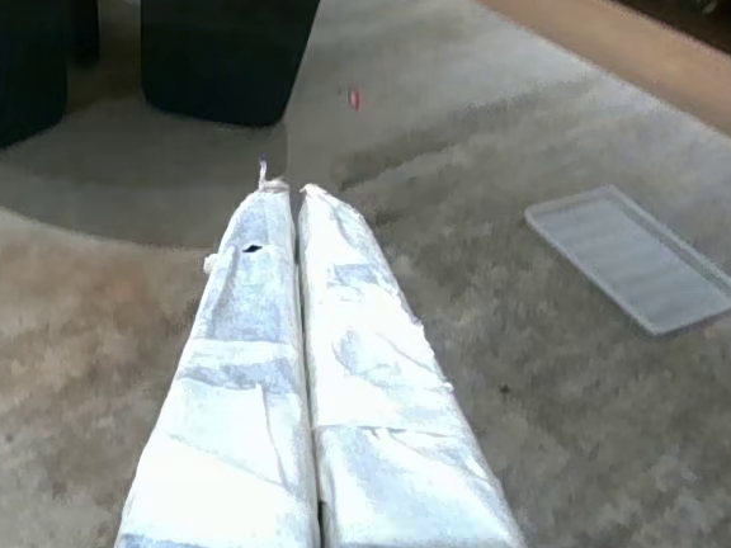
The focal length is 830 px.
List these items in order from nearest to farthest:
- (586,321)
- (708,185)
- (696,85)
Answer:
(586,321)
(708,185)
(696,85)

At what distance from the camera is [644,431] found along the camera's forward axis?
102.3 centimetres

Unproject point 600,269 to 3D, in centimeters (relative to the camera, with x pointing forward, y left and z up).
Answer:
(123.3, -32.2, 0.7)

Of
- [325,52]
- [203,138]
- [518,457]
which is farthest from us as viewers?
[325,52]

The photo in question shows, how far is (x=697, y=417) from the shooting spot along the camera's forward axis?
1.056 m

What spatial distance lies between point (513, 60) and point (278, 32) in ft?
2.041

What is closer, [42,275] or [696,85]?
[42,275]

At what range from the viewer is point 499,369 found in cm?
105.1

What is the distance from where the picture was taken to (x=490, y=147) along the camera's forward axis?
143.4cm

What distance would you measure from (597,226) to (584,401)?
0.360 metres

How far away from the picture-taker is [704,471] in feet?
3.267

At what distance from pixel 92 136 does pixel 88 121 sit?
0.044 m

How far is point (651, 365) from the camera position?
110.8cm

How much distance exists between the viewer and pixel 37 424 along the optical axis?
859 mm

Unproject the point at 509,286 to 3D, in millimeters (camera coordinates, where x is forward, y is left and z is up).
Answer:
(1172, -188, -17)

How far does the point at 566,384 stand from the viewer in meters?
1.054

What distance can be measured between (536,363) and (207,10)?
68.9 cm

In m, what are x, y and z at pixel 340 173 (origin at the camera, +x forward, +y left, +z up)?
(1.306, 0.044, 0.159)

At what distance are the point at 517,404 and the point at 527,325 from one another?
5.47 inches

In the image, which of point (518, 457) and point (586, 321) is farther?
point (586, 321)

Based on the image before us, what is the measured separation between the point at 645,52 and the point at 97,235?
1246mm

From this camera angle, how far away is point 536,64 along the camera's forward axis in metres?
1.697

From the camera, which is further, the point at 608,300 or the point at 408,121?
the point at 408,121
